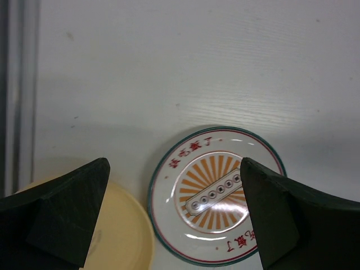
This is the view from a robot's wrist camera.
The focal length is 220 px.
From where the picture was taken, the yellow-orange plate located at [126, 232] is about 301 mm away.
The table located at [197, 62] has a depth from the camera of 292 mm.
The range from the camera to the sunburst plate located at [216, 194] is 313 mm.
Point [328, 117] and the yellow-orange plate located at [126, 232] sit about 340 mm from each other.
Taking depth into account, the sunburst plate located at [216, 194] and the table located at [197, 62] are 184 mm apart.
